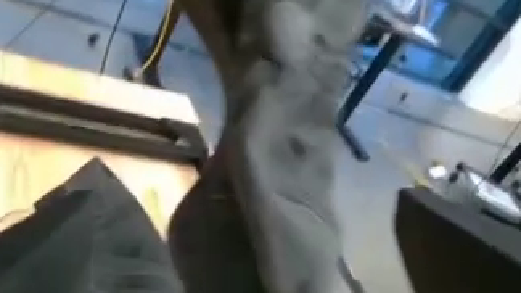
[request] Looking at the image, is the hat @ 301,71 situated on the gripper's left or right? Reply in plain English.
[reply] The side of the gripper that the hat @ 301,71 is on is the right.
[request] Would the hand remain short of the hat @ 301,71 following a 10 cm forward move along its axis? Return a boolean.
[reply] false
